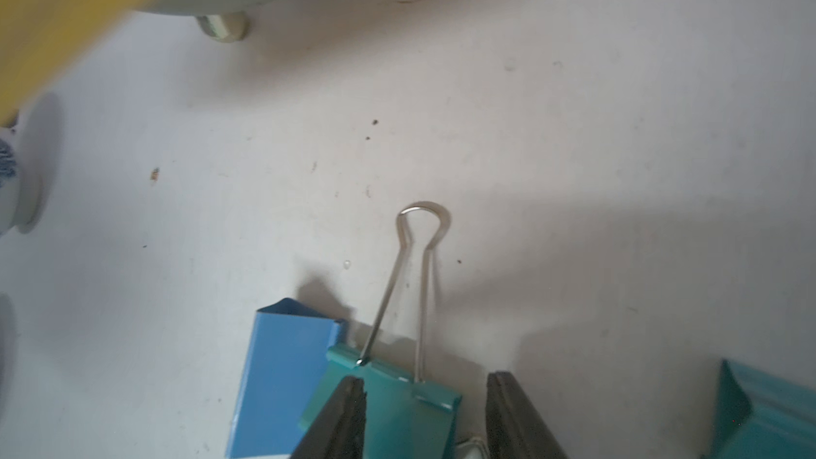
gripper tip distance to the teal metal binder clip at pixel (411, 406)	12 mm.
